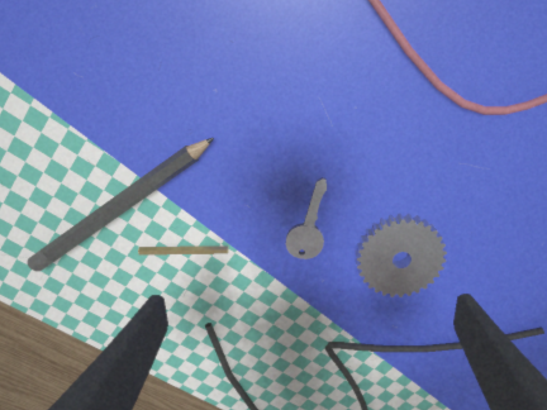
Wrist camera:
(1) Is the surface at <303, 223> less than 20 in from the camera?
Options: No | Yes
Solution: Yes
(2) Which is closer to where the photo was taken from, the surface at <243, 337> or the gear at pixel <394, 241>?
Options: the surface at <243, 337> | the gear at pixel <394, 241>
Solution: the gear at pixel <394, 241>
(3) What's the distance to the key at pixel <308, 229> from the camera position?
Options: 19.3 in | 4.4 in | 40.1 in | 9.3 in
Solution: 9.3 in
(4) The surface at <204, 408> is further than the surface at <255, 242> by how much?
Options: 13.5 in | 55.3 in | 27.4 in | 6.7 in
Solution: 55.3 in
(5) What's the z-distance of the pencil at pixel <118, 205> from the camera?
Options: 15.8 in | 9.0 in | 48.5 in | 27.7 in
Solution: 9.0 in
(6) Determine whether the surface at <383, 76> or the surface at <124, 263> is closer to the camera.
Options: the surface at <383, 76> | the surface at <124, 263>
Solution: the surface at <383, 76>
(7) Is the surface at <412, 17> less than 4 in from the camera?
Options: Yes | No
Solution: No
(8) I'd like to know the distance between the pencil at pixel <118, 205> and the gear at pixel <394, 241>.
Options: 20.1 in | 13.7 in | 9.3 in | 6.4 in
Solution: 6.4 in
